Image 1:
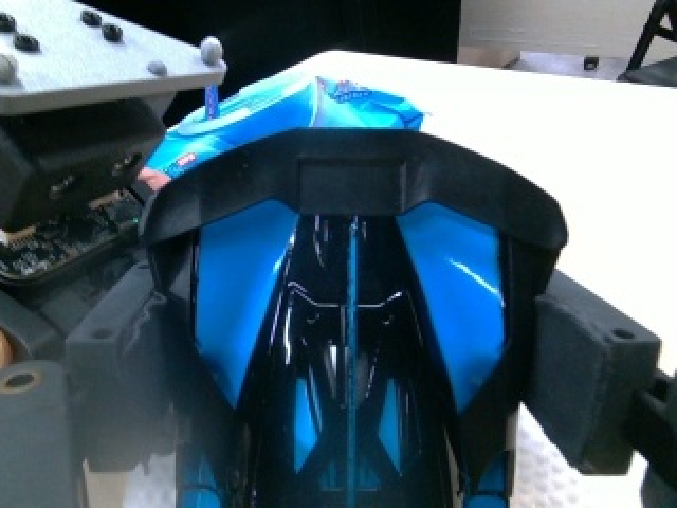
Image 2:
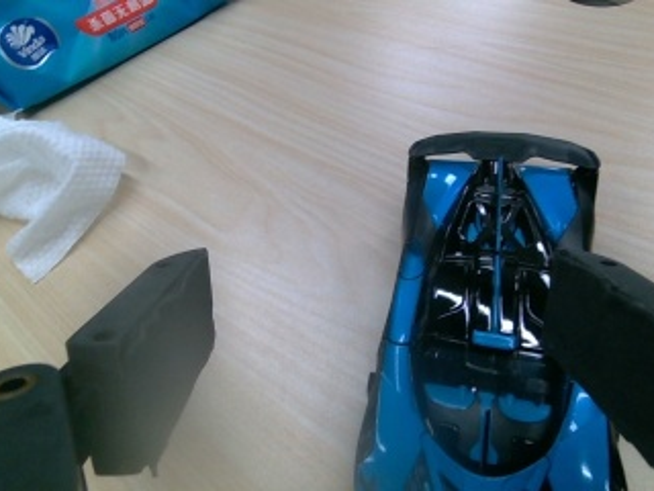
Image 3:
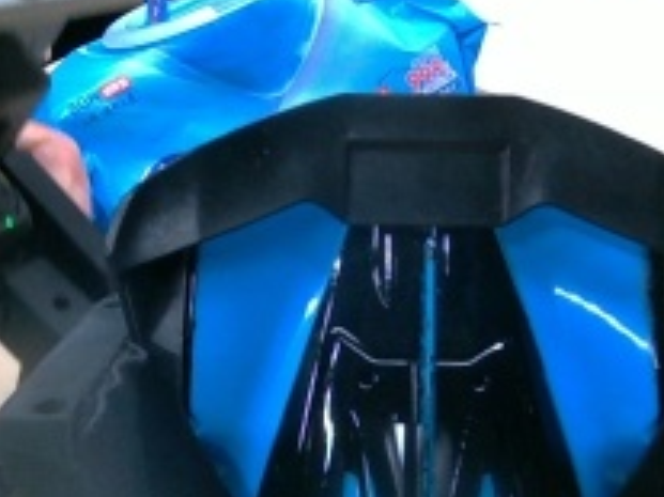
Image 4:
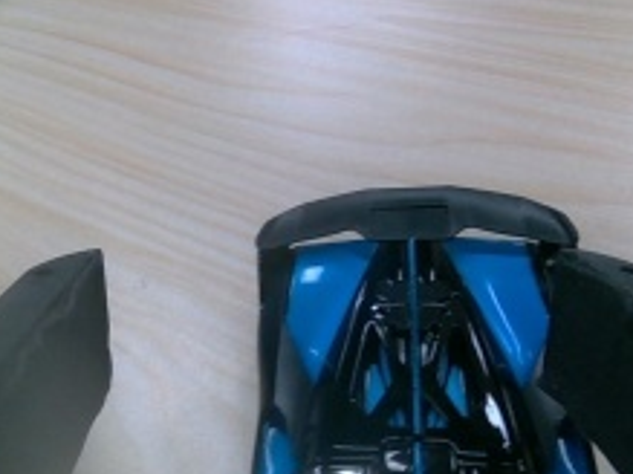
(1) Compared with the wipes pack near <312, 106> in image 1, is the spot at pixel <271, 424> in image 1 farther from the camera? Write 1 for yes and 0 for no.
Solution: 0
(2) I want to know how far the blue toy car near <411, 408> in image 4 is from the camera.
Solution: 115 millimetres
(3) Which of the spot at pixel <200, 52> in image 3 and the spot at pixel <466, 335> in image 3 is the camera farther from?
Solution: the spot at pixel <200, 52> in image 3
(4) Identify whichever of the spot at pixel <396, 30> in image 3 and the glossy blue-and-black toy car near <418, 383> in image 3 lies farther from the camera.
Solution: the spot at pixel <396, 30> in image 3
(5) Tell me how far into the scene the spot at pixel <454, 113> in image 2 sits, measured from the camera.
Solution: 231 millimetres
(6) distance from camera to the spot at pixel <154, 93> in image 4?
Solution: 235 millimetres
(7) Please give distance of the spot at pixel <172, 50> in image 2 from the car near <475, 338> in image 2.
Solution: 294 millimetres
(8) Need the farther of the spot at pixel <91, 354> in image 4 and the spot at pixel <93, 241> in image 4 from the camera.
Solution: the spot at pixel <93, 241> in image 4
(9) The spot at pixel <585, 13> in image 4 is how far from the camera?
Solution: 236 millimetres
